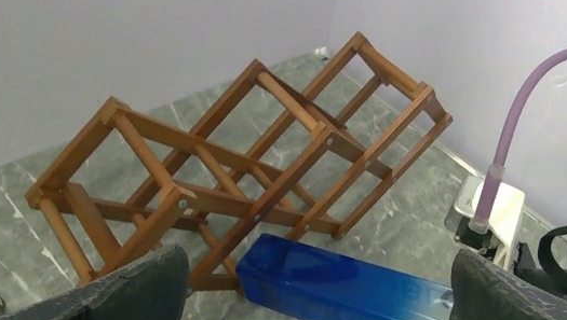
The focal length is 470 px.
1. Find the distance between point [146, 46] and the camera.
Around 28.3 inches.
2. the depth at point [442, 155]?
Point [442, 155] sits about 31.8 inches away.
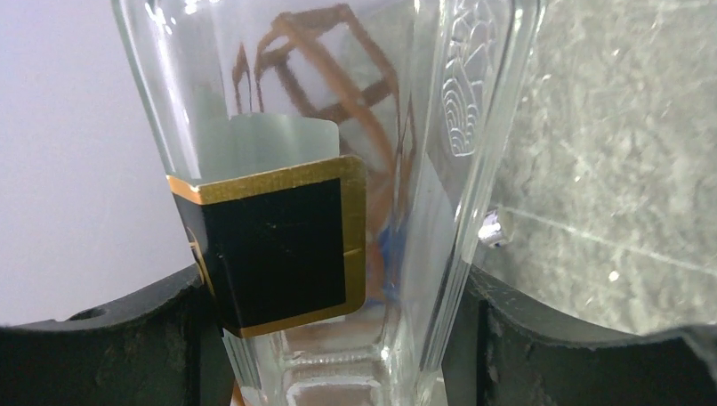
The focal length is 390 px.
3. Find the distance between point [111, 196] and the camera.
Around 19.8 inches.
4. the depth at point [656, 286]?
Point [656, 286] sits about 12.1 inches away.
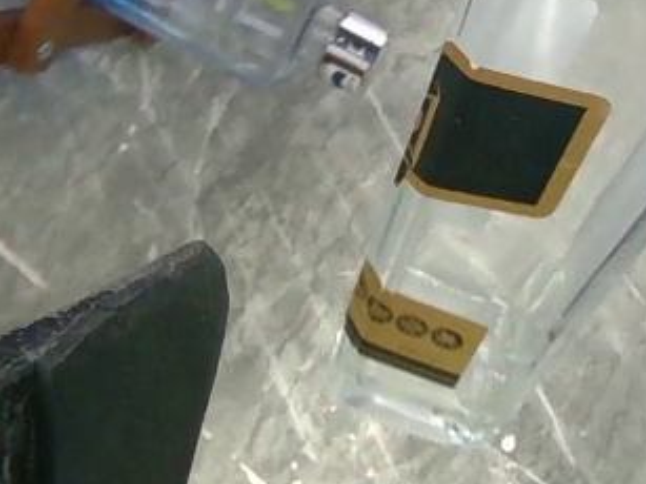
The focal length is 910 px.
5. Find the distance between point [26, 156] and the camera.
Around 17.5 inches.
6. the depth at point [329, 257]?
Point [329, 257] sits about 17.5 inches away.
